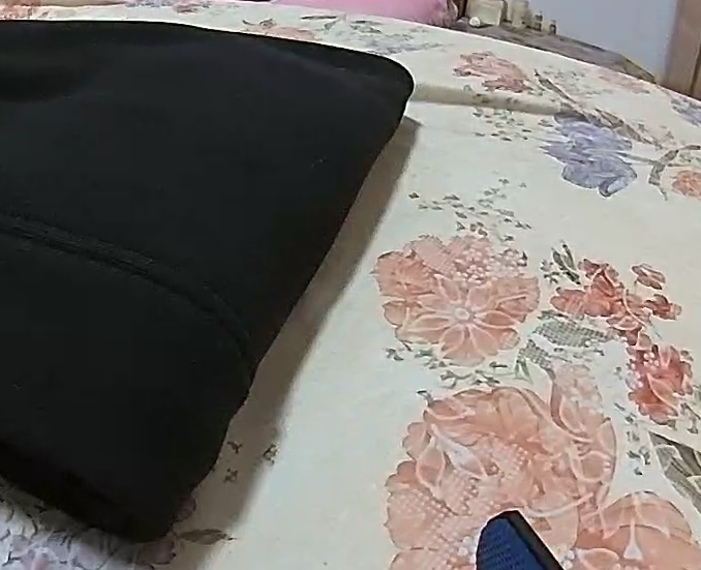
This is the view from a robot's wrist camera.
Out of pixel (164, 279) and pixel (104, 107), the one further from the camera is pixel (104, 107).
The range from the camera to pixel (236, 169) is 21.2 cm.
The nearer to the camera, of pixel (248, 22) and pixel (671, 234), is pixel (671, 234).
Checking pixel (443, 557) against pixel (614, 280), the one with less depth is pixel (443, 557).
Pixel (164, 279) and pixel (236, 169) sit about 6.9 cm from each other.
